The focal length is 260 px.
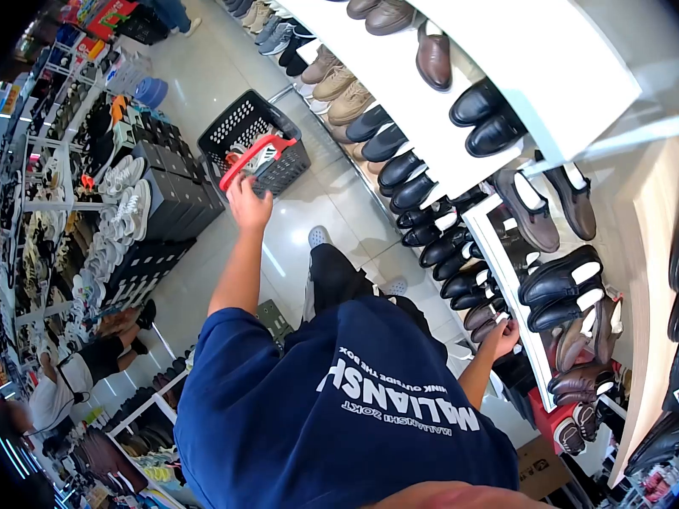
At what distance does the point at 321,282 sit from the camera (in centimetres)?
73.5

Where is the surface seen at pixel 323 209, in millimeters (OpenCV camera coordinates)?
(-93, -258, 1467)

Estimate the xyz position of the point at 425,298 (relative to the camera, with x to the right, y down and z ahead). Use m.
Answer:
(0.497, 0.256, 1.429)

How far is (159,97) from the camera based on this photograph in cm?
135.1

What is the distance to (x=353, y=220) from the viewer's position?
1.437 metres

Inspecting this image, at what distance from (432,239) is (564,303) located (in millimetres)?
646

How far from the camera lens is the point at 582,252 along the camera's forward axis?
1.509ft

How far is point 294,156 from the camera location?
1095mm

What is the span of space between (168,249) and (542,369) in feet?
6.324

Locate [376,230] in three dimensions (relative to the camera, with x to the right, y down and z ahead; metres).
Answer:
(0.206, -0.135, 1.451)

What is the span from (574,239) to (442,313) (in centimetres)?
97.7

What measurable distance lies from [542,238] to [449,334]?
3.393ft

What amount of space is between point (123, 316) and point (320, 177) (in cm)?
173.4

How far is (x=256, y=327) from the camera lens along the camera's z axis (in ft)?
1.286

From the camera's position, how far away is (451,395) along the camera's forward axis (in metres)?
0.300

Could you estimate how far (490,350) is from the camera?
52.9 cm

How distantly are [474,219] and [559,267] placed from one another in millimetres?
276

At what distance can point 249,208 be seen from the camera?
0.537 metres
